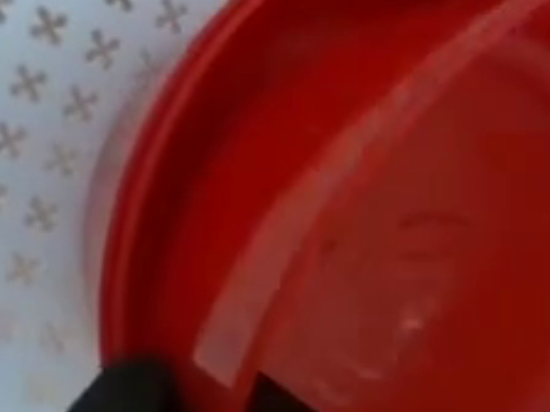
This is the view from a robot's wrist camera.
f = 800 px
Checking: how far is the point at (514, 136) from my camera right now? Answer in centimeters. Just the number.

15.3

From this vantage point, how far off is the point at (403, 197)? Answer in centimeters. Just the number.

14.7

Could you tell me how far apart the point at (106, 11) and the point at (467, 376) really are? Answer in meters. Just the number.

0.100

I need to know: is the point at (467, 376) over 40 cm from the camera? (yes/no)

No

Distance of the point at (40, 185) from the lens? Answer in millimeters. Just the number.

157

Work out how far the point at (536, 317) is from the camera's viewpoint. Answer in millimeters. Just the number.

165

